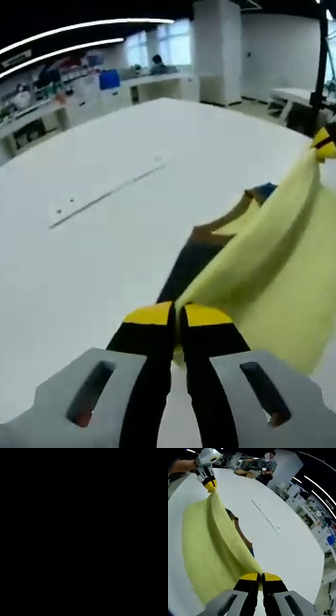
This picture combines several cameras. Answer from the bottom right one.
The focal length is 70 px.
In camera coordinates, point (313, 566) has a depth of 0.308 m.
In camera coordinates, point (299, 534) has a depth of 0.455 m.
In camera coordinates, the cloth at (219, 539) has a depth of 0.177 m.
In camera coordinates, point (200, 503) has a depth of 0.249 m.
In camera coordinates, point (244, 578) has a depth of 0.083 m.
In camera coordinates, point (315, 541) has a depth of 0.555 m.
